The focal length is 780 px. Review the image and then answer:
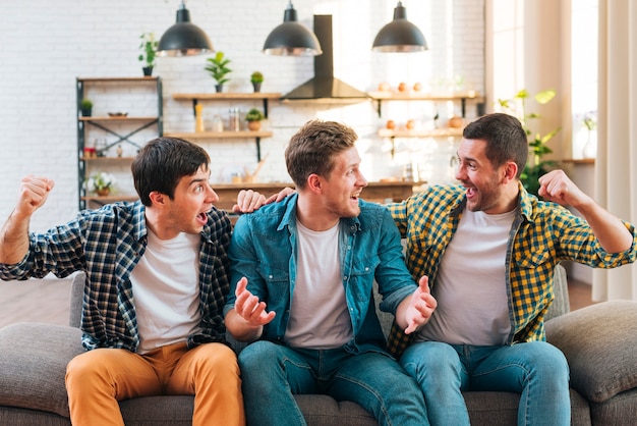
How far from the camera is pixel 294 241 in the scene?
234 cm

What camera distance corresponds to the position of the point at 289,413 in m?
2.03

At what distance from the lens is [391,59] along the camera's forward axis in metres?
8.63

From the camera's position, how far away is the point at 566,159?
7312mm

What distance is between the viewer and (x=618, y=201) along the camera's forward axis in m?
5.35

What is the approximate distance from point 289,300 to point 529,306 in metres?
0.71

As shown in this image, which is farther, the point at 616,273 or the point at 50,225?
the point at 50,225

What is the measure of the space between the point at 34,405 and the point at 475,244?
135 centimetres

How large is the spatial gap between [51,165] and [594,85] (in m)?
5.62

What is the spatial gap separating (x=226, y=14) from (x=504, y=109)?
10.4ft

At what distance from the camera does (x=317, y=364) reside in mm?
2271

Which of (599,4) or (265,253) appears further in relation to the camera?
(599,4)

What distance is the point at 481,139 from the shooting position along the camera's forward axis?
2369 mm

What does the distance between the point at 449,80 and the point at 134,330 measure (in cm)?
697

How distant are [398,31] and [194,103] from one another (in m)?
2.92

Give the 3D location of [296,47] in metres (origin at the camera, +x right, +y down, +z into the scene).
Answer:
(-0.18, -1.36, 6.36)

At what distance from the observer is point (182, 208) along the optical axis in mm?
2275

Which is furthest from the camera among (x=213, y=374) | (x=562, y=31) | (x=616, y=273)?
(x=562, y=31)

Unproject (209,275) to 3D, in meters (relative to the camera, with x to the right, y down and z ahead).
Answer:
(-0.33, 0.19, 2.32)

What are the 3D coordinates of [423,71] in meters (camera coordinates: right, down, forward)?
(1.17, -1.57, 8.65)

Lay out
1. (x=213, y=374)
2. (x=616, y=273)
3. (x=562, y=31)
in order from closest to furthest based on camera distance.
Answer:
(x=213, y=374), (x=616, y=273), (x=562, y=31)

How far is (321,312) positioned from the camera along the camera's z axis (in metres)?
2.32

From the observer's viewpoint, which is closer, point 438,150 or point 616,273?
point 616,273
